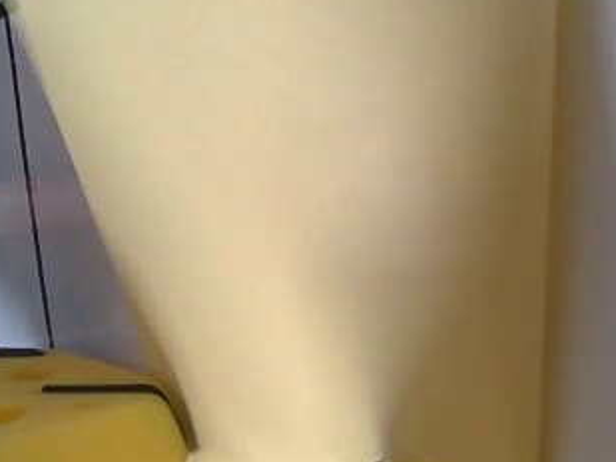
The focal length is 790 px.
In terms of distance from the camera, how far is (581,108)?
68 millimetres

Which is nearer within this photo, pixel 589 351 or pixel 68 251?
pixel 589 351

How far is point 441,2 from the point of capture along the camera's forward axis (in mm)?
74

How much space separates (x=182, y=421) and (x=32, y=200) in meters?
0.084

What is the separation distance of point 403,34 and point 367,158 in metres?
0.015

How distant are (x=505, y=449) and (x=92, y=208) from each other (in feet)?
0.342

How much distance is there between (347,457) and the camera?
0.346 feet

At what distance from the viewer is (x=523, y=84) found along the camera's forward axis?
2.80 inches

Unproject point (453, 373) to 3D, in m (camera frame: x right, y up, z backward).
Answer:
(0.016, -0.016, -0.086)

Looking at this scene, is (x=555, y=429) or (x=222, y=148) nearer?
(x=555, y=429)

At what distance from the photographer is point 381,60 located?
0.264 ft

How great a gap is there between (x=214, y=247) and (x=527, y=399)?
56mm

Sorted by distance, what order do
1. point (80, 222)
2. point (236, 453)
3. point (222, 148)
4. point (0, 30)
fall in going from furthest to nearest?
point (0, 30) > point (80, 222) > point (236, 453) > point (222, 148)

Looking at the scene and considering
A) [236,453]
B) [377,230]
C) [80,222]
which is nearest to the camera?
[377,230]

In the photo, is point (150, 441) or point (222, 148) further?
point (150, 441)

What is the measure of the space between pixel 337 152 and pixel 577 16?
0.032 m

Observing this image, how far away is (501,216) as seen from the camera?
0.076 metres

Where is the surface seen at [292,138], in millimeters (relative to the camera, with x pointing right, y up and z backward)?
(-2, 11, -96)

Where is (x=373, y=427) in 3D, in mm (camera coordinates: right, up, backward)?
(8, -25, -99)

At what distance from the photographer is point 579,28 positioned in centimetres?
6.7

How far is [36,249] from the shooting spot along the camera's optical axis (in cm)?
20.8

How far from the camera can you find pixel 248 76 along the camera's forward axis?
0.099 metres
